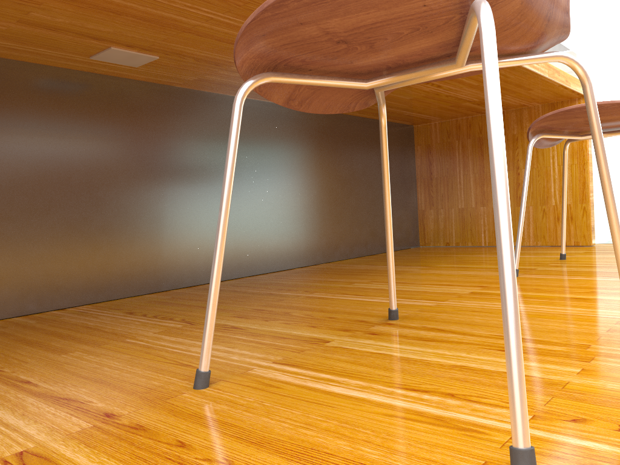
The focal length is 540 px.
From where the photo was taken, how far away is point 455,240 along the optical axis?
2.37 m

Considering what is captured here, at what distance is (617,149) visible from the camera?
2.04 meters

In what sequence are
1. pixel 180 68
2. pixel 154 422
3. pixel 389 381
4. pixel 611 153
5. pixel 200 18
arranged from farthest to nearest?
pixel 611 153 > pixel 180 68 > pixel 200 18 > pixel 389 381 > pixel 154 422

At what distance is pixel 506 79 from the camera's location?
5.37 feet

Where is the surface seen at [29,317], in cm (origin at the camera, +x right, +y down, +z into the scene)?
(-60, 18, 115)

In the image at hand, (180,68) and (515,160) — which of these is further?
(515,160)

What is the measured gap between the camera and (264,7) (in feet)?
1.73

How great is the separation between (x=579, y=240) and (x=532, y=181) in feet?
0.95

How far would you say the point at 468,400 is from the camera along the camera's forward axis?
0.52 m

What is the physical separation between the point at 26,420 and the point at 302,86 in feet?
1.60

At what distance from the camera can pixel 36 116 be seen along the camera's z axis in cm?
120

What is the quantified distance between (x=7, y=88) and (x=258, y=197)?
30.2 inches

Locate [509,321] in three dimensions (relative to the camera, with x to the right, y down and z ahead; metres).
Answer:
(0.14, 0.06, 0.38)

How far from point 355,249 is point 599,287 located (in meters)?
1.08

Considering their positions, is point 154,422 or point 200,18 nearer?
point 154,422

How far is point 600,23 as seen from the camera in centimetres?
805

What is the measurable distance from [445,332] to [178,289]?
2.86 ft

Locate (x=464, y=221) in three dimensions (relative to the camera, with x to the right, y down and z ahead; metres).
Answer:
(0.67, -0.05, 2.33)

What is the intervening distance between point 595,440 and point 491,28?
331mm

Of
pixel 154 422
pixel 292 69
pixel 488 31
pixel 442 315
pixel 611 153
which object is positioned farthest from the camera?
pixel 611 153

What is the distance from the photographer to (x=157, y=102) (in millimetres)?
1438

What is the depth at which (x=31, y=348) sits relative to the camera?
33.6 inches

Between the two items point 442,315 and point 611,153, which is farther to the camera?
point 611,153
